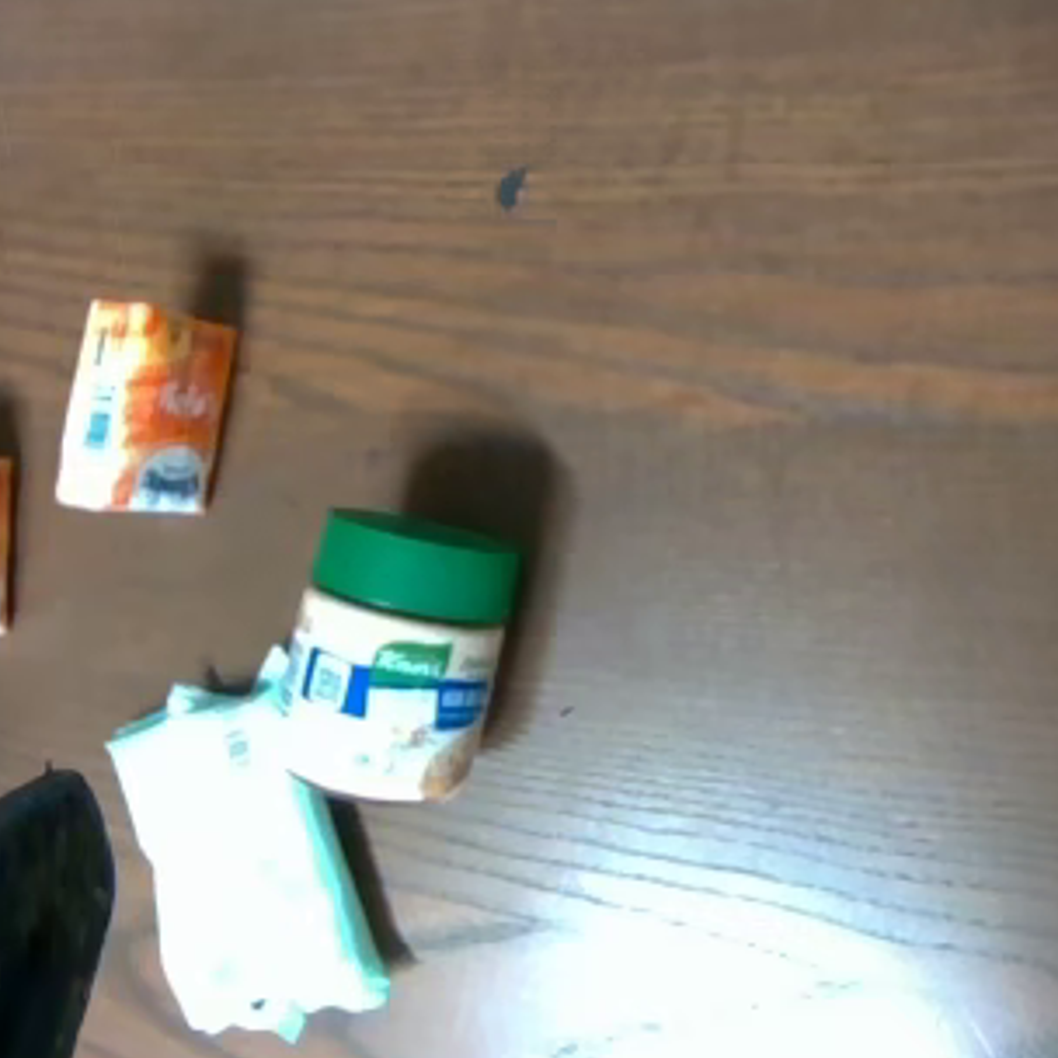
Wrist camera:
To put the packet at (147, 408) where the green-lidded jar at (415, 579) is, should it go right or left in the photo?
=> right
In the robot's view, is the packet at (147, 408) wider than 40 mm?
=> yes
If someone slid the packet at (147, 408) over to the green-lidded jar at (415, 579), would it travel up or down in the frame?
=> down
